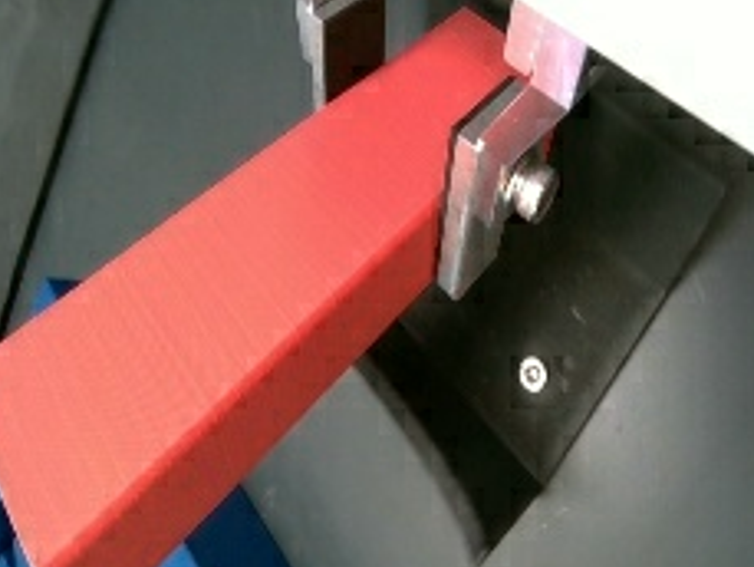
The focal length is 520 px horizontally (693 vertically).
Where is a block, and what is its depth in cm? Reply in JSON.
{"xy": [146, 397], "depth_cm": 10.2}
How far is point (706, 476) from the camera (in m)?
0.178
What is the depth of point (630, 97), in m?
0.169
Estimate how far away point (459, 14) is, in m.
0.174
